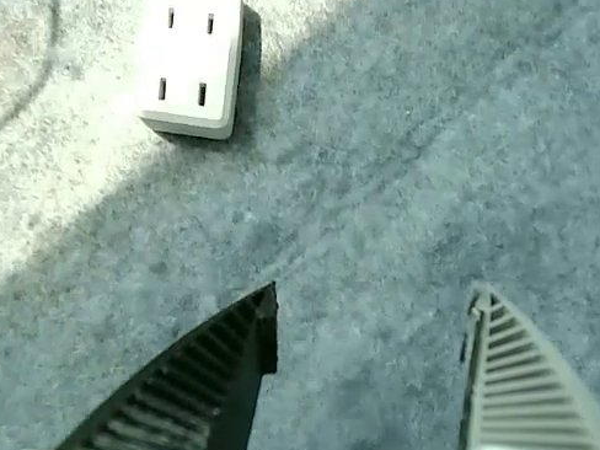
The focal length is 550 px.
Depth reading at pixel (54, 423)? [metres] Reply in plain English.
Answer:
Estimated at 0.182m.
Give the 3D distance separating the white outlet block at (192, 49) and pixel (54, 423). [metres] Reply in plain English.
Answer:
I get 0.128m.
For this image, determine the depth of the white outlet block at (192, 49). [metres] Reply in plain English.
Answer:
0.170m, roughly.
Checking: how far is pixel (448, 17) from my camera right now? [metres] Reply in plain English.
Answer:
Estimated at 0.191m.
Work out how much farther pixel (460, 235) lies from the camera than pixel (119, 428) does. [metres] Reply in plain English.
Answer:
Around 0.099m, I think.
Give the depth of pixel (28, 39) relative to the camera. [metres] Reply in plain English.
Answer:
It's about 0.191m away.
